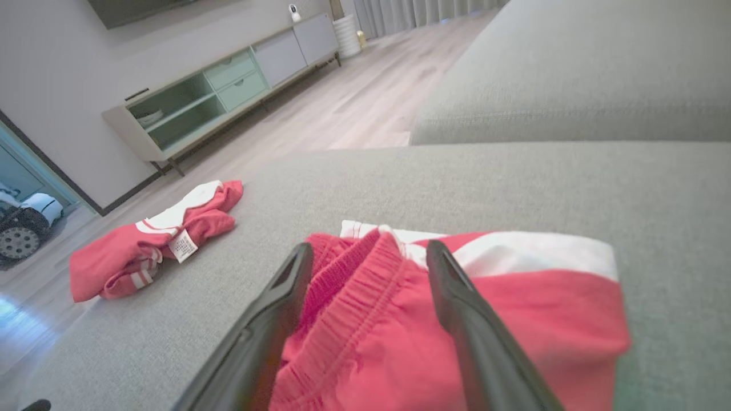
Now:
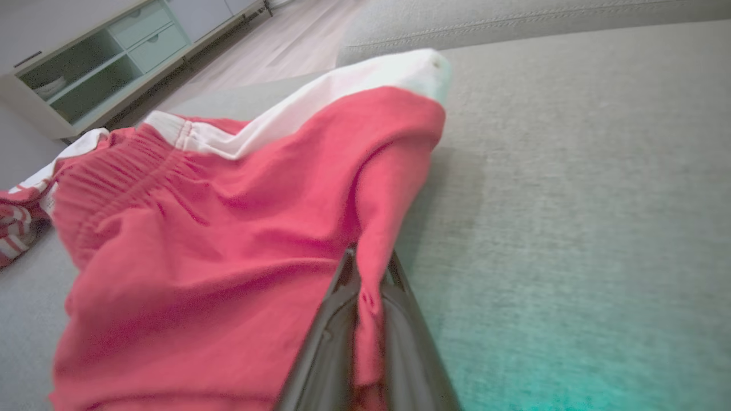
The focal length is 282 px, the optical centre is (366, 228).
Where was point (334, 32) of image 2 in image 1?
[398, 85]
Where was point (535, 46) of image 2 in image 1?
[627, 162]
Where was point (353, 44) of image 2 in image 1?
[431, 117]
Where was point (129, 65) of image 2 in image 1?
[216, 104]
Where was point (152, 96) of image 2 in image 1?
[229, 130]
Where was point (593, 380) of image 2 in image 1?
out of view
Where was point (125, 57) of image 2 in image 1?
[214, 97]
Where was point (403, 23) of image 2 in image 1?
[481, 104]
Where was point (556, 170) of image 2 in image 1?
[660, 310]
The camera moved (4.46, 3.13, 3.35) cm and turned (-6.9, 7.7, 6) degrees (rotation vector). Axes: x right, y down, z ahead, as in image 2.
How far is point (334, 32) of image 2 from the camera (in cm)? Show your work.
In image 1: (398, 85)
Lens distortion: small
With the camera's turn undone = (398, 85) rotated by (6.9, -7.7, -6) degrees = (343, 39)
Shift in x = 343 - 334 = 9 px, too small to triangulate
Depth by eye ≈ 163.9 cm
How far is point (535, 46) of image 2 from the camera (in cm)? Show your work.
In image 1: (627, 162)
Lens distortion: too large to triangulate
Depth by eye ≈ 19.3 cm
